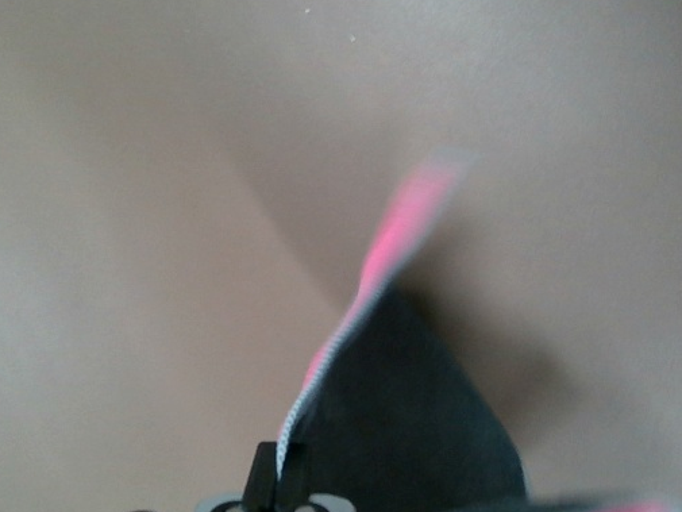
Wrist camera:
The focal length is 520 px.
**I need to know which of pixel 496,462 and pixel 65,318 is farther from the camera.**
pixel 65,318

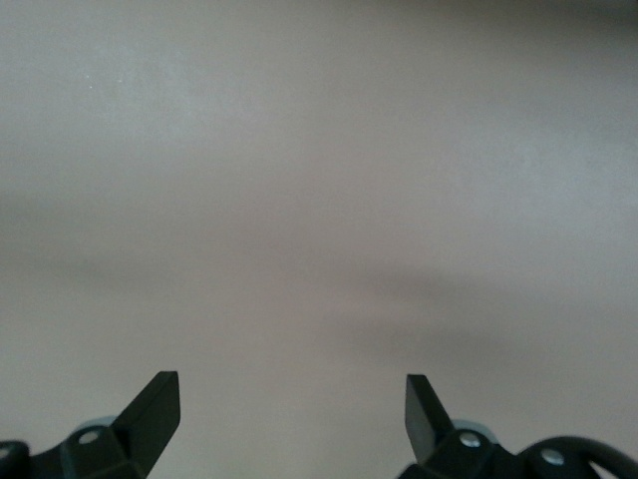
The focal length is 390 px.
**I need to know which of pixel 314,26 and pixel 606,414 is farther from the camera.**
pixel 606,414

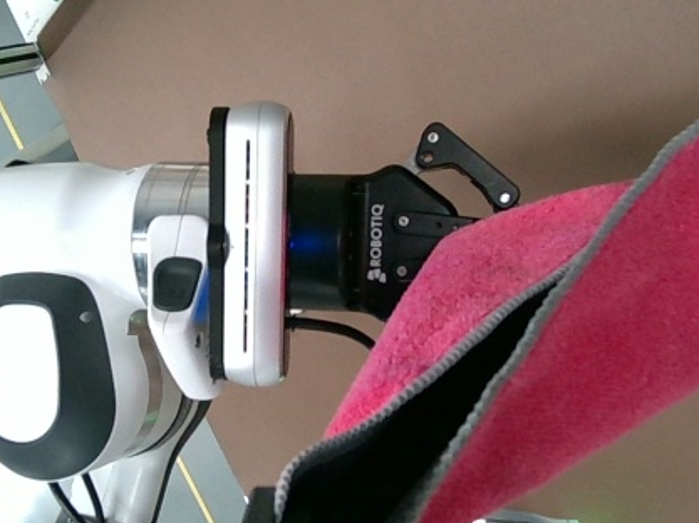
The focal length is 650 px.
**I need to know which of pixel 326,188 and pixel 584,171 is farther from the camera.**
pixel 584,171

